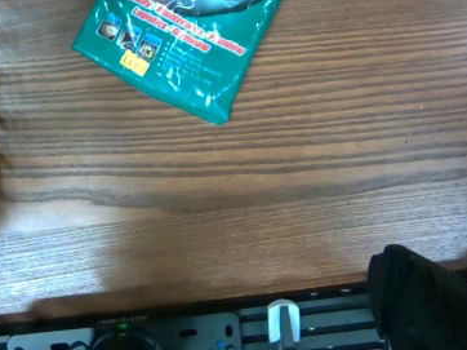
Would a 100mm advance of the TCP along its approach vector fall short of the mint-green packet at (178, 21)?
Yep

